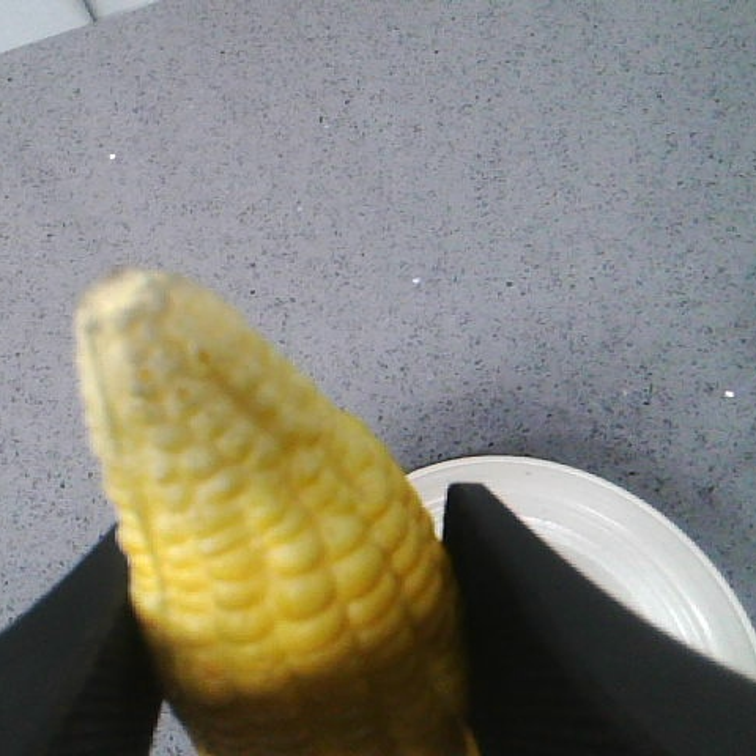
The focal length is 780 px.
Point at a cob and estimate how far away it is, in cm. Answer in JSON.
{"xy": [295, 594], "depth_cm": 8.8}
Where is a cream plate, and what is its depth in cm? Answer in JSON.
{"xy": [605, 531], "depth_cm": 34.5}
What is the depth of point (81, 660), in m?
0.076
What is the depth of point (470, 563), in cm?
10.6
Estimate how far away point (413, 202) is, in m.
0.447
